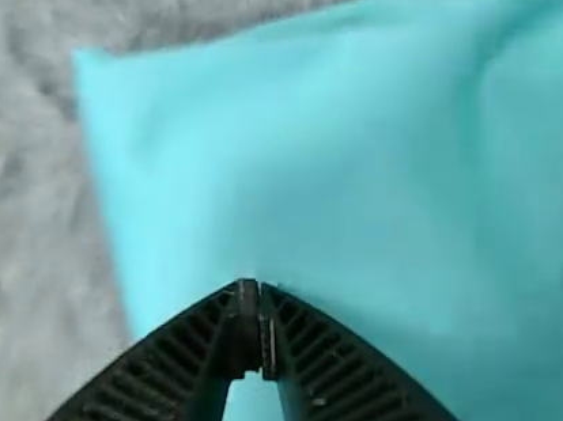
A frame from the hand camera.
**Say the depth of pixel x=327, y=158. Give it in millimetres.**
roughly 149mm

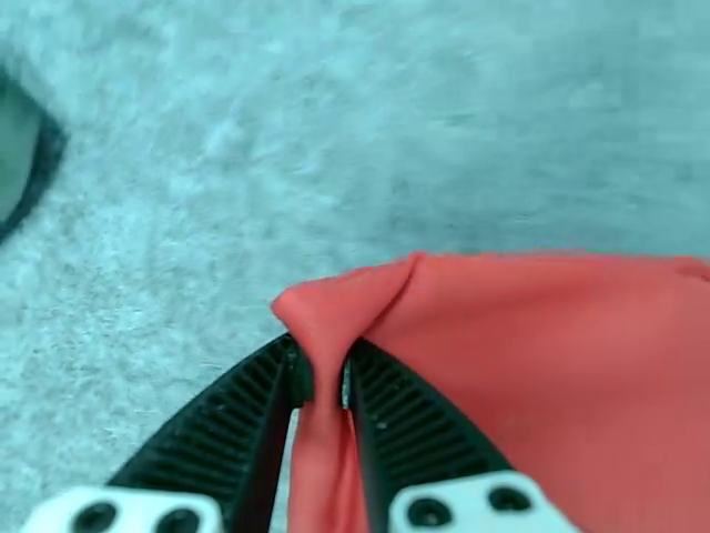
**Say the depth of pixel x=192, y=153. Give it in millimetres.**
roughly 159mm

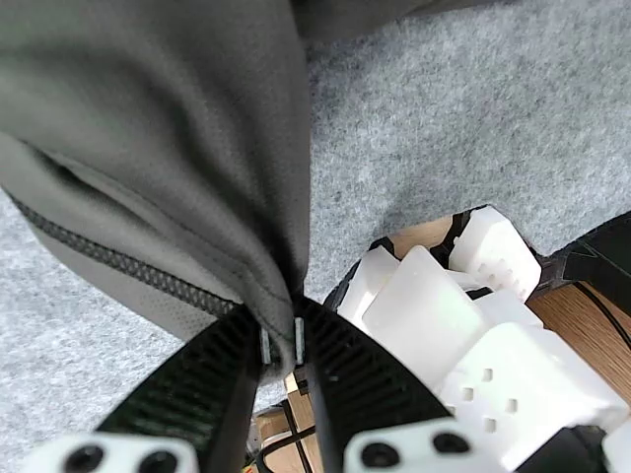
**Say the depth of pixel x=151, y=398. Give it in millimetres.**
roughly 88mm

